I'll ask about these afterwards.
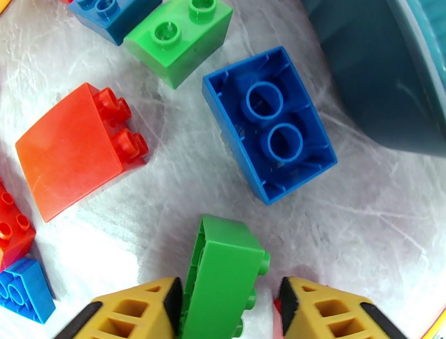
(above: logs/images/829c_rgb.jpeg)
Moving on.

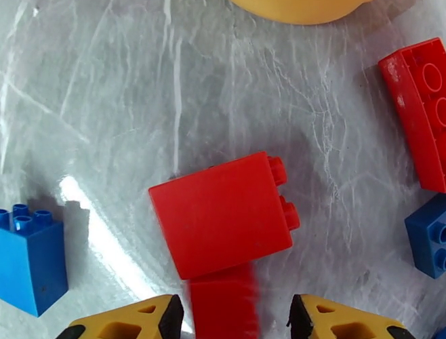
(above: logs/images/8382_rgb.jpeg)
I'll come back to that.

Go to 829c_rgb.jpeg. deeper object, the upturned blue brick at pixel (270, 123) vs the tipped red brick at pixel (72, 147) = the upturned blue brick
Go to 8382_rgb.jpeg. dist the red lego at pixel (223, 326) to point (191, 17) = 12.6 centimetres
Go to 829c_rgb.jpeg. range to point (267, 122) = 8.0 centimetres
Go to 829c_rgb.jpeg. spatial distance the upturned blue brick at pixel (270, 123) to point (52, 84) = 10.4 centimetres
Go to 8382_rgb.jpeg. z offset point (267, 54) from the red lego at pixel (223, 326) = 2.3 centimetres
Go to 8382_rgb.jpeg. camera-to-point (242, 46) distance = 11.4 centimetres
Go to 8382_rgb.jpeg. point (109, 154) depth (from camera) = 11.7 centimetres
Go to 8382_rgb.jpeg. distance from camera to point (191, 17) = 11.3 centimetres
